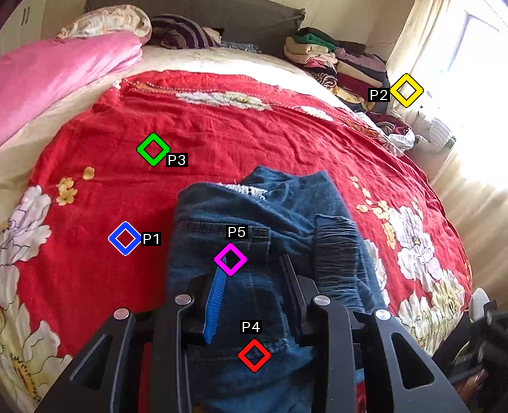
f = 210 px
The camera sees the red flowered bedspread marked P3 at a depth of 9.0 in.
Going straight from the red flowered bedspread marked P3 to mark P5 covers 7.1 in.
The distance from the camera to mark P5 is 5.2 in.
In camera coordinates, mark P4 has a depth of 3.6 in.
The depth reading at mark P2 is 48.0 in.
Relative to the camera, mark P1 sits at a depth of 5.9 in.
